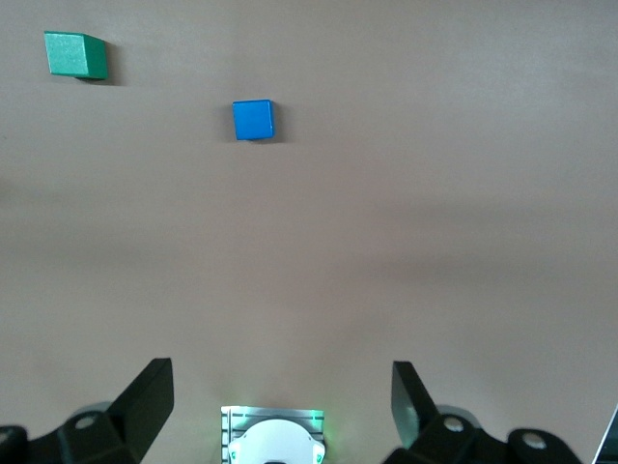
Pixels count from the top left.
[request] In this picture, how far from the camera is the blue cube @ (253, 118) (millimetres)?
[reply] 500 mm
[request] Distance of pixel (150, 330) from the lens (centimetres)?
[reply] 65.6 cm
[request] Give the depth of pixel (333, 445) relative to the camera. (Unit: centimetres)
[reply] 74.9 cm
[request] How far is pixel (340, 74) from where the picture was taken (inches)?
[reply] 20.8 in
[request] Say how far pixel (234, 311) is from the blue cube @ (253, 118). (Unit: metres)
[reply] 0.329 m
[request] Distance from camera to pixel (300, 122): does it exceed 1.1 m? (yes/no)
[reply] no
